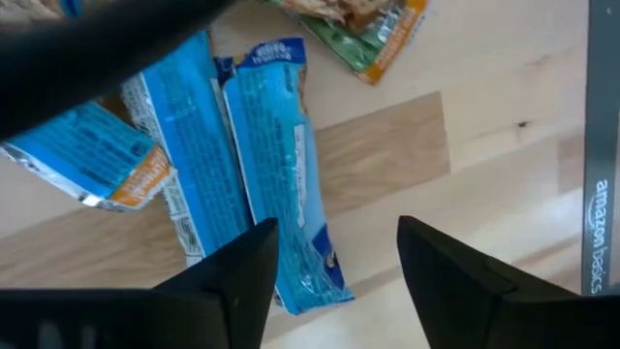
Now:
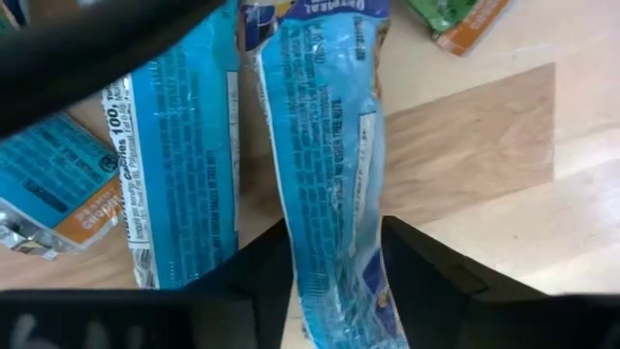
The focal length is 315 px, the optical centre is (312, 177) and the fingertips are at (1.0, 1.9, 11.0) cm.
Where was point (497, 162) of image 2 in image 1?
[409, 160]
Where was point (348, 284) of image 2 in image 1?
[299, 246]
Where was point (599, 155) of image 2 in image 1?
[480, 154]
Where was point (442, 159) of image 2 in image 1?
[369, 158]
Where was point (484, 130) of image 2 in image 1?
[398, 137]
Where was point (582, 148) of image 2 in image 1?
[469, 149]
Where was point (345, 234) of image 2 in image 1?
[293, 209]
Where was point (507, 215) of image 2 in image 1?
[421, 200]
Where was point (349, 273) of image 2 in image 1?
[299, 238]
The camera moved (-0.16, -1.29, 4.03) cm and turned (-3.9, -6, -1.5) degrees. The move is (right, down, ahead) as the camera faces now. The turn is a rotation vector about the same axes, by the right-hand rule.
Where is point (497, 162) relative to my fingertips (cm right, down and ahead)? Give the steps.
Same point in image 1: (409, 160)
Lens distortion: small
Without the rotation = (409, 160) rotated by (3.9, 6, 1.5) degrees = (448, 140)
Parallax in x = 448 - 497 = -49 px
Pixels from centre = 448 - 312 = 136 px
Depth = (focal length * move right - pixels from centre * move ahead) / parallax = (315 * (-0.16) - 136 * 4.03) / (-49) = (-50.4 - 548.08) / (-49) = -598.48 / (-49) = 12.2 cm
Right of the camera = (x - centre x) * depth / focal length = (497 - 312) * 12.2 / 315 = 7.2 cm
Down from the camera = (y - centre y) * depth / focal length = (162 - 177) * 12.2 / 315 = -0.6 cm
Offset = (right, down, depth) - fingertips = (7.2, -0.6, 12.2) - (1.0, 1.9, 11.0) = (6.2, -2.5, 1.2) cm
Between the fingers? no
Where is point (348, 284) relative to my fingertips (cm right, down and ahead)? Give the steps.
Same point in image 1: (299, 246)
Lens distortion: small
Without the rotation = (299, 246) rotated by (3.9, 6, 1.5) degrees = (330, 224)
Parallax in y = 224 - 284 = -60 px
Pixels from centre = 224 - 177 = 47 px
Depth = (focal length * move down - pixels from centre * move ahead) / parallax = (315 * (-1.29) - 47 * 4.03) / (-60) = (-406.35 - 189.41) / (-60) = -595.76 / (-60) = 9.9 cm
Right of the camera = (x - centre x) * depth / focal length = (348 - 312) * 9.9 / 315 = 1.1 cm
Down from the camera = (y - centre y) * depth / focal length = (284 - 177) * 9.9 / 315 = 3.4 cm
Offset = (right, down, depth) - fingertips = (1.1, 3.4, 9.9) - (1.0, 1.9, 11.0) = (0.1, 1.5, -1.1) cm
Between the fingers? maybe
